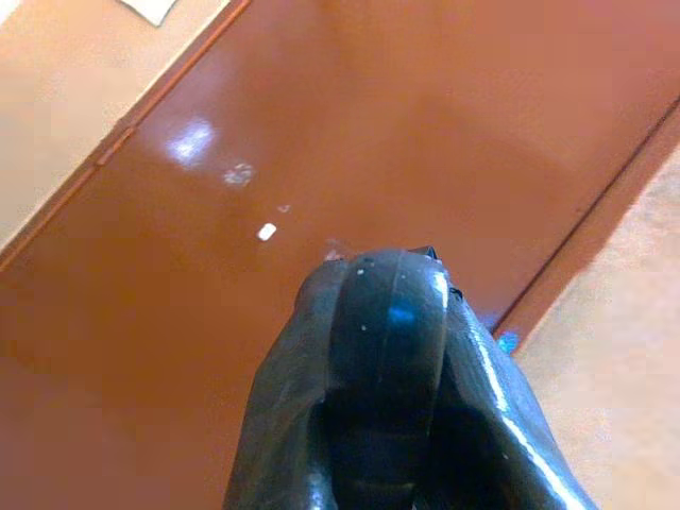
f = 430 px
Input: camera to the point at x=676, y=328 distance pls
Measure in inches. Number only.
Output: 24.0
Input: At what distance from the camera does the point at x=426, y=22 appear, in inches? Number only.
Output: 33.2
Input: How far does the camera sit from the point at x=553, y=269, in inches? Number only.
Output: 27.2
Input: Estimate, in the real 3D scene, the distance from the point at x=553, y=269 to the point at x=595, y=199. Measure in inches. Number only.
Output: 5.1
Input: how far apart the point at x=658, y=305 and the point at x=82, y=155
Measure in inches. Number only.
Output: 42.5
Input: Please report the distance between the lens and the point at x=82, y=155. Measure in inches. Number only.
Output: 34.8
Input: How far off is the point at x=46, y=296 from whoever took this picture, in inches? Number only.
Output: 33.3
